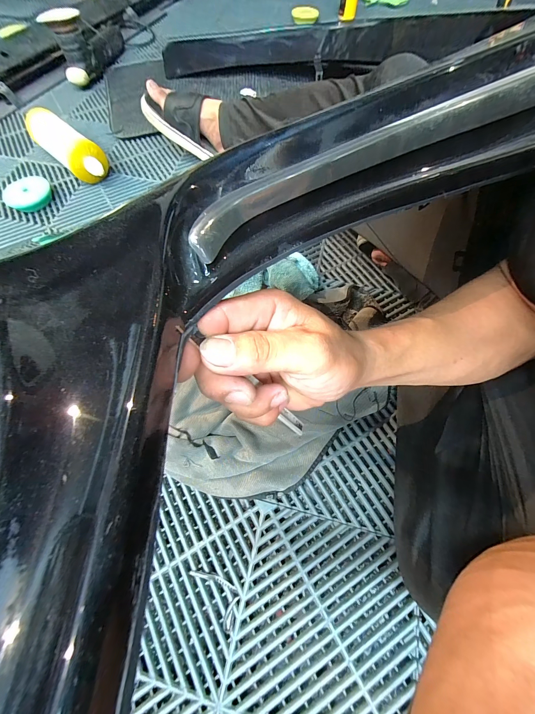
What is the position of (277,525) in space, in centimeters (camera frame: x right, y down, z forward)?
(1.3, 21.7, 35.4)

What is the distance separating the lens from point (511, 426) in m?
0.292

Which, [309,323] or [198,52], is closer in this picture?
[309,323]

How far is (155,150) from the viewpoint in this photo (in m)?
0.699

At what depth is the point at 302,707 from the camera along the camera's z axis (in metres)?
0.285

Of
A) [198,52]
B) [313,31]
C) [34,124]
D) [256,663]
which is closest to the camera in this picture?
[256,663]

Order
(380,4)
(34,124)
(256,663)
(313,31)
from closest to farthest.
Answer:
(256,663)
(34,124)
(313,31)
(380,4)

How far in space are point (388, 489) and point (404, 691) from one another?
0.632 ft

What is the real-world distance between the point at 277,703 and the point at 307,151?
1.663 ft

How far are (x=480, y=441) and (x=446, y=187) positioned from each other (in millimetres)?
263

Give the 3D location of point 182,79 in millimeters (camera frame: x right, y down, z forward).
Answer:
(-257, -838, 828)

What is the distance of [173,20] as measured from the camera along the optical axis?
1.026 meters

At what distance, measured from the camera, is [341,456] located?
0.394 m

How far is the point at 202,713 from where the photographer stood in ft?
0.935

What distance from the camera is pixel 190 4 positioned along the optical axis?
3.559 ft

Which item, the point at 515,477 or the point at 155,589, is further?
the point at 155,589

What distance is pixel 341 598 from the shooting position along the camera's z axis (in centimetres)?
32.4

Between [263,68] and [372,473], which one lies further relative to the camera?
[263,68]

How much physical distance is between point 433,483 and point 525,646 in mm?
180

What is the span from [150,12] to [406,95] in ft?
4.851

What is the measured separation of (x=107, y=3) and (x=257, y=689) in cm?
184.5

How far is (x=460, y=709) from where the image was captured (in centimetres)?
11.4

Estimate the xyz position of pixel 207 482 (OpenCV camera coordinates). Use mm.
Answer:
(-78, 163, 359)
